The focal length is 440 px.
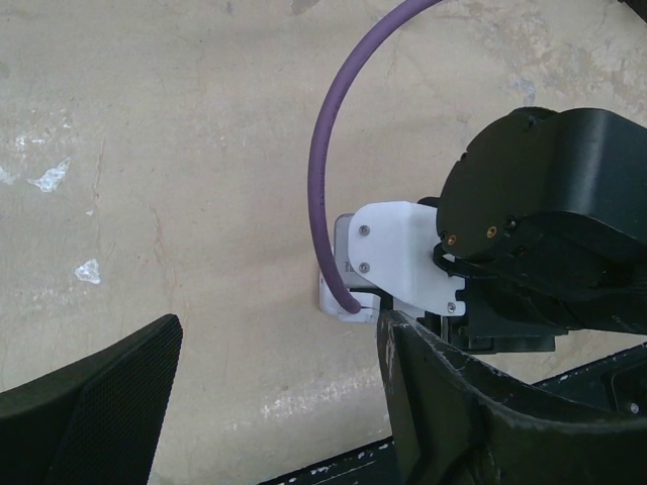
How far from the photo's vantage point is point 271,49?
0.357 m

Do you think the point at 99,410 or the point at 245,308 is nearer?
the point at 99,410

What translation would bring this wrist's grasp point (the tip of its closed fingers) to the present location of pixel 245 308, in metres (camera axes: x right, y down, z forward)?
(-0.047, 0.025, 0.181)

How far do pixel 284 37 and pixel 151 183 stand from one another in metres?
0.165

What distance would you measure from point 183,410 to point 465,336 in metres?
0.202

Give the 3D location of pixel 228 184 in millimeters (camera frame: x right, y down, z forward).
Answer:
(-73, -45, 334)

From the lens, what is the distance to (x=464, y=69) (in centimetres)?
42.0

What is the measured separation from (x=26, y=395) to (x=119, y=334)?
244mm

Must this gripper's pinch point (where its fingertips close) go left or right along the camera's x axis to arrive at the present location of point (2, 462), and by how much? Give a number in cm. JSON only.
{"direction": "left", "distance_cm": 2.8}

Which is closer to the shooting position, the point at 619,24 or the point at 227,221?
the point at 227,221

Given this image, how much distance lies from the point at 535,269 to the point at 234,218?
235 mm

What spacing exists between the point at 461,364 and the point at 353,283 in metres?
0.136

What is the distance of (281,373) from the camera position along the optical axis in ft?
1.095

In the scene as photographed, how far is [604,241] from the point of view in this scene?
0.134m

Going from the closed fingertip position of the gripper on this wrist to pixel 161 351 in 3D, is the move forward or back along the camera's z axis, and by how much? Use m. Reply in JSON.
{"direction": "back", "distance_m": 0.030}

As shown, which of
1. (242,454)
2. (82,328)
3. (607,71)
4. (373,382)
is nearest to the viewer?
(82,328)

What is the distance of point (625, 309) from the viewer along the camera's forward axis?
0.551 feet

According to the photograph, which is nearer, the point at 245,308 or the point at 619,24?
the point at 245,308

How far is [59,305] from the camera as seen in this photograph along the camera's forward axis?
287 mm

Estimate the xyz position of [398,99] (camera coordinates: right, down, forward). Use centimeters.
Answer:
(6.7, -12.8, 39.2)

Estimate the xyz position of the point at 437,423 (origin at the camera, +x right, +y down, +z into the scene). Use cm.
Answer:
(2.3, 3.7, 8.8)

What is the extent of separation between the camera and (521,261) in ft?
0.472

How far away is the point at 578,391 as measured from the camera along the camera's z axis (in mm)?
426

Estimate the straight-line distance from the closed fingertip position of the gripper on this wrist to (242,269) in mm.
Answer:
190

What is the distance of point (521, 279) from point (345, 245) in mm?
103

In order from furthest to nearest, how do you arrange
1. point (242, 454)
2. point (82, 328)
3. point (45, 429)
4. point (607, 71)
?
point (607, 71)
point (242, 454)
point (82, 328)
point (45, 429)

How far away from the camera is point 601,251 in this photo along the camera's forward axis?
14.0 cm
